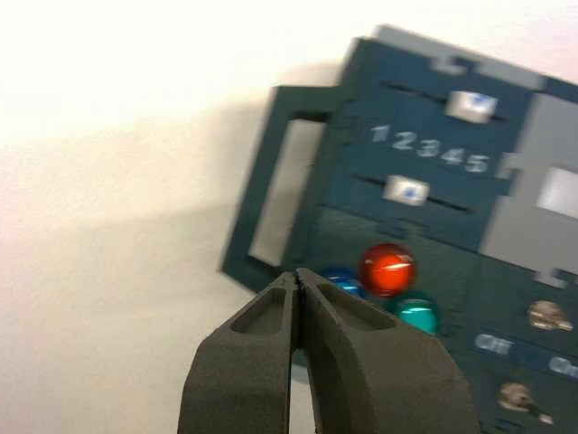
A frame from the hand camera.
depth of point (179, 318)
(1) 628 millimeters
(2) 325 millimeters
2

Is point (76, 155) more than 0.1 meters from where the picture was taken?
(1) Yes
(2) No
1

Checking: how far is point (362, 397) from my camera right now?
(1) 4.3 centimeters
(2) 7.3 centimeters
2

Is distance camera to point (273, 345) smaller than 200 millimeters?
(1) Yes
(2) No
1

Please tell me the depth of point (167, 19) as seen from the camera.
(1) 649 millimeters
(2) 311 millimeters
2

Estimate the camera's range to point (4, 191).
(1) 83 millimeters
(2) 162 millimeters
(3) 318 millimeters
3

